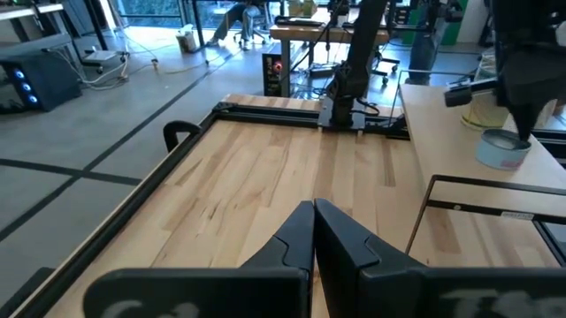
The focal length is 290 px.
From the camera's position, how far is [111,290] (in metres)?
0.036

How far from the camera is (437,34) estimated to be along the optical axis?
1807mm

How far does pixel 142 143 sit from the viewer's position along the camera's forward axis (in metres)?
2.336

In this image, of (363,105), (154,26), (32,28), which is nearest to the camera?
(363,105)

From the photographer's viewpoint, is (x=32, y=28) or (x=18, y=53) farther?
(x=32, y=28)

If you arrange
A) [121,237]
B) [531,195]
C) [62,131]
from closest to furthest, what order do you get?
[531,195]
[121,237]
[62,131]

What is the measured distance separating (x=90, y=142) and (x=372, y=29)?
2.513 metres

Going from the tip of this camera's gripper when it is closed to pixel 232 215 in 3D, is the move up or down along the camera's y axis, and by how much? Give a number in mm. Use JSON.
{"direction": "down", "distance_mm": 82}

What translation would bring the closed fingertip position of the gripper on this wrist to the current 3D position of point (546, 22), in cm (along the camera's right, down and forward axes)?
(27.8, -17.3, 20.5)

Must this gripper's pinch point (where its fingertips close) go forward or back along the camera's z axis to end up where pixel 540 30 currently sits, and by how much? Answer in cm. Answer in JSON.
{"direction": "forward", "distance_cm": 21.0}

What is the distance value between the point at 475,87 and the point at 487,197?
0.490ft

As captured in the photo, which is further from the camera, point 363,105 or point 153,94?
point 153,94

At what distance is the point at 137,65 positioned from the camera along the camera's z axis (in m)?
3.930

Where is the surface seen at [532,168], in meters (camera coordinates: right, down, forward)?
(0.348, 0.009, 0.400)

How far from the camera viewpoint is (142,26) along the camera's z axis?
511.0 cm

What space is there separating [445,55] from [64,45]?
15.615ft

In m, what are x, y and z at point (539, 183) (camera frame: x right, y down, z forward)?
(0.335, 0.028, 0.374)

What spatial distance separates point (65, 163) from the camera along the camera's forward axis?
6.911 ft

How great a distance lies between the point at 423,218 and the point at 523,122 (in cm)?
22.4

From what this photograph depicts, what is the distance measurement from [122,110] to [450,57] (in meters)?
4.205

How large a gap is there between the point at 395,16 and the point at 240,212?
6.979 feet

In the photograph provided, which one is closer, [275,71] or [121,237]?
[121,237]

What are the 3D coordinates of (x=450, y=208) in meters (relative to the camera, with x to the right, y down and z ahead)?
(0.204, 0.057, 0.353)

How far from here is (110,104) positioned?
9.705 ft

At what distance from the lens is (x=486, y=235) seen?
491mm

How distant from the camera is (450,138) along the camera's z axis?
46.8 cm

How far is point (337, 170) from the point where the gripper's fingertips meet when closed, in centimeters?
55.0
